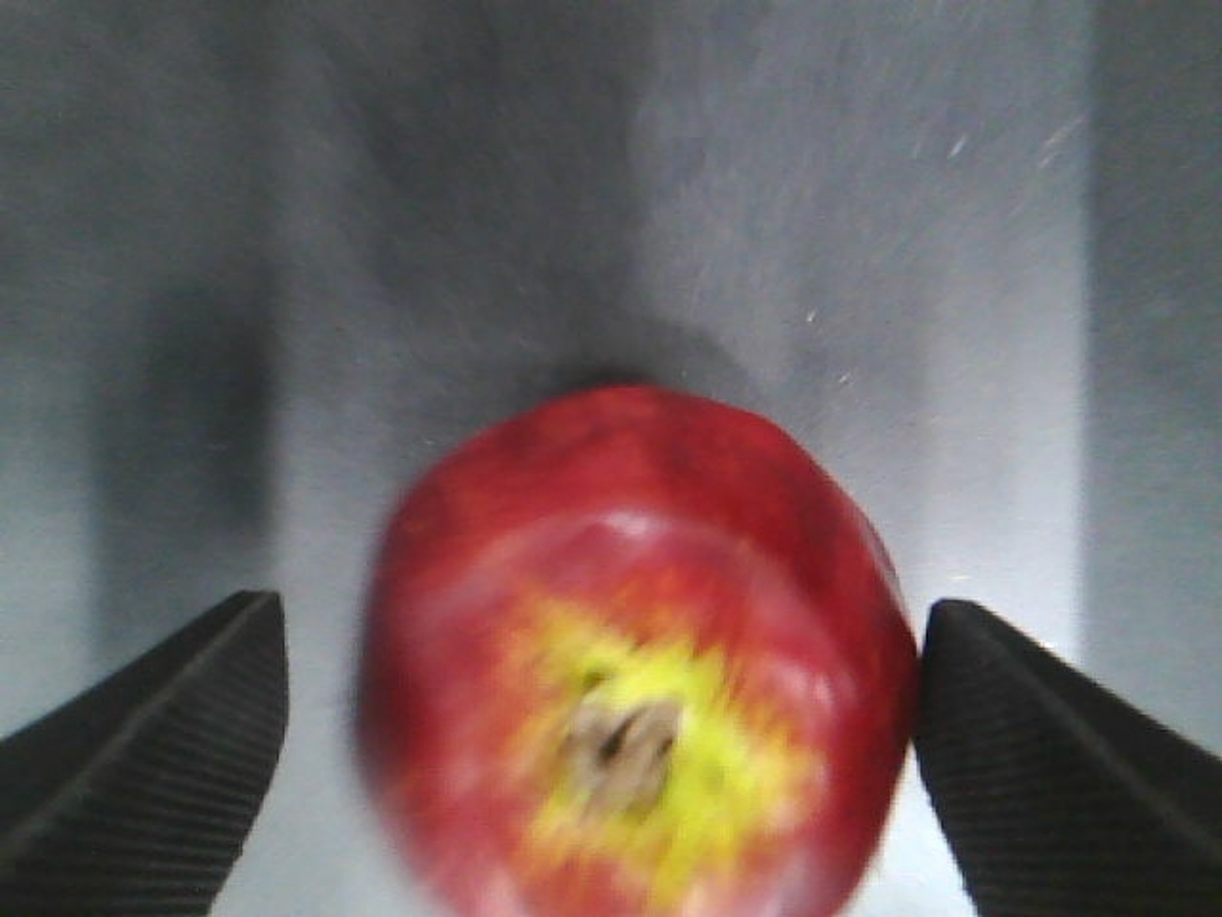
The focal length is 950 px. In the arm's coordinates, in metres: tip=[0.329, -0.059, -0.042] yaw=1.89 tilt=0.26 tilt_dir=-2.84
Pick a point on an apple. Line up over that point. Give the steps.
Apple: pixel (638, 669)
Going straight down, the gripper lands at: (616, 665)
Gap right in the picture ≈ 0.002 m
Gap up in the picture ≈ 0.006 m
Picture right, in the arm's axes = (cos(yaw), sin(yaw)) = (cos(1.89), sin(1.89)) = (-0.314, 0.949)
Picture up, in the arm's axes = (-sin(yaw), cos(yaw)) = (-0.949, -0.314)
Move = gap right × picture right + gap up × picture up = 0.002 × (-0.314, 0.949) + 0.006 × (-0.949, -0.314) = (-0.006, 0.000) m
New position = tip + move = (0.329, -0.059) + (-0.006, 0.000) = (0.323, -0.059) m
Length of the move = √((-0.006)² + 0.000²) = 0.006 m
Lined up to begin with (within 0.02 m)? 0.006 < 0.02, so yes
